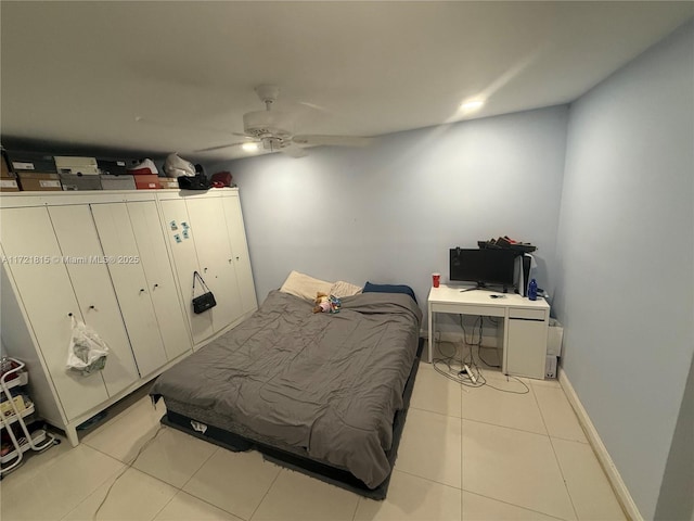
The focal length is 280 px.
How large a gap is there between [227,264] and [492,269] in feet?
10.4

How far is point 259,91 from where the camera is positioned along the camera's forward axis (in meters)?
1.51

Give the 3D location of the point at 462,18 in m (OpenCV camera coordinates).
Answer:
(0.44, -0.92, 1.05)

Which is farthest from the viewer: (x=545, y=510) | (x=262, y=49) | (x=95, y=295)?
(x=95, y=295)

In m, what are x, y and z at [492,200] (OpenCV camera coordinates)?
(1.43, -0.59, 2.70)

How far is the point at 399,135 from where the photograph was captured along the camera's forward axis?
9.52ft

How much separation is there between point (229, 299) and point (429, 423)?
2817 mm

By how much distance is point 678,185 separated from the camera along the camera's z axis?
1.19m

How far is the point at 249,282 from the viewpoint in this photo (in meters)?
4.06

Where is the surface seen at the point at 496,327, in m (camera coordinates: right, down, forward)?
(1.60, 0.71, 2.95)

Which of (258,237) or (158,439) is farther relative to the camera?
(258,237)

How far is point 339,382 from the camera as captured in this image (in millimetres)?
1988

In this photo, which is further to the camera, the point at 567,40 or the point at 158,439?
the point at 158,439

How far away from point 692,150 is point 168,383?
326cm

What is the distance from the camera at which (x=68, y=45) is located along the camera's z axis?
39.6 inches

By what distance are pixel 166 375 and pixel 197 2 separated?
2.38 m

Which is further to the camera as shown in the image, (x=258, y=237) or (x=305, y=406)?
(x=258, y=237)

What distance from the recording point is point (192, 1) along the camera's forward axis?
844mm

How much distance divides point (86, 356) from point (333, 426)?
2.09 metres

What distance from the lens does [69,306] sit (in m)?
2.15

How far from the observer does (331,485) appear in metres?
1.70

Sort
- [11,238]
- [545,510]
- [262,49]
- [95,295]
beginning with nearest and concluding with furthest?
[262,49]
[545,510]
[11,238]
[95,295]

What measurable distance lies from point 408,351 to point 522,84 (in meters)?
2.09
